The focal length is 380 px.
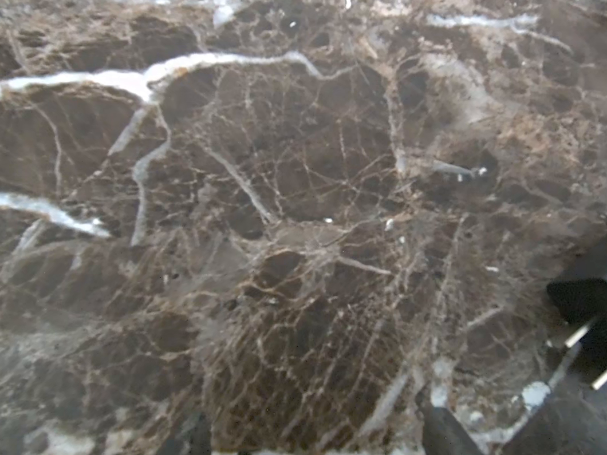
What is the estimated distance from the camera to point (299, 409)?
0.372 ft

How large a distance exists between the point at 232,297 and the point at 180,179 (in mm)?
38

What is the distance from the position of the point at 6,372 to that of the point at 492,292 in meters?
0.14

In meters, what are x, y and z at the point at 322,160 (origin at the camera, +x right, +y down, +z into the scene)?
(0.007, -0.021, 0.129)

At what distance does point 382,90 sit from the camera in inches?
5.36

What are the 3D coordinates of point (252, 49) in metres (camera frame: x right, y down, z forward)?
(-0.018, -0.058, 0.134)

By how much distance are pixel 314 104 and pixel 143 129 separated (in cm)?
5.6

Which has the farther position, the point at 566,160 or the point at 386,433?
the point at 566,160

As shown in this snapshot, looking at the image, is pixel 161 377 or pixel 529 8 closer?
pixel 161 377

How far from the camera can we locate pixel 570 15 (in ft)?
0.50

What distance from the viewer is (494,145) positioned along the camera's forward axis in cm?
13.7

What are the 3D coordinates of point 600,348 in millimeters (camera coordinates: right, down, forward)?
(93, 35, 119)

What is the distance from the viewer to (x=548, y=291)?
12.7 centimetres

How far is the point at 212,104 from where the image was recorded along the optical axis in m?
0.13

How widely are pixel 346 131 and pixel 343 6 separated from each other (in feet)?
0.15

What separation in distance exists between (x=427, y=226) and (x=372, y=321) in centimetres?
3.5

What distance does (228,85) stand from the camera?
0.13 m

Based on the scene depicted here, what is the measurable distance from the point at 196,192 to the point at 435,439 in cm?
9.1

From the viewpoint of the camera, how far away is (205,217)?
0.396 ft

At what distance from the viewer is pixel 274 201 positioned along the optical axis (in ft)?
0.41
